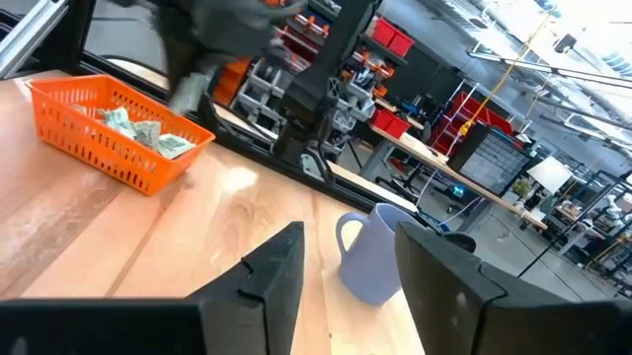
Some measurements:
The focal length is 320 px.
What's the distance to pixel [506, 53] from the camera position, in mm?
4554

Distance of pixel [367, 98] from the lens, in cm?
208.7

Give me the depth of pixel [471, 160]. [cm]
235.0

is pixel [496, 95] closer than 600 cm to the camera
yes

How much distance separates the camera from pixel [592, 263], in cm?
454.9

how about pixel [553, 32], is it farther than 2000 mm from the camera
yes

